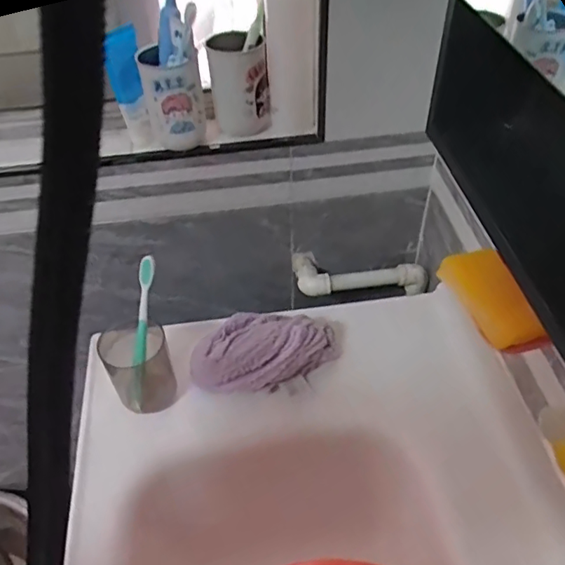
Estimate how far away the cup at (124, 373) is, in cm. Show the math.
Endpoints: (128, 323), (150, 413)
Actual size ≈ 11.3 cm
Size in the image = √((150 − 128)² + (413 − 323)²) = 93 px
Focal length ≈ 550 px
Distance = focal length × actual size / size in the image = 550 × 11.3 / 93 = 66.8 cm
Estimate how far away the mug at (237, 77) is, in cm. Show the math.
Endpoints: (234, 30), (242, 136)
Actual size ≈ 15.2 cm
Size in the image = √((242 − 234)² + (136 − 30)²) = 106 px
Distance = focal length × actual size / size in the image = 550 × 15.2 / 106 = 78.9 cm
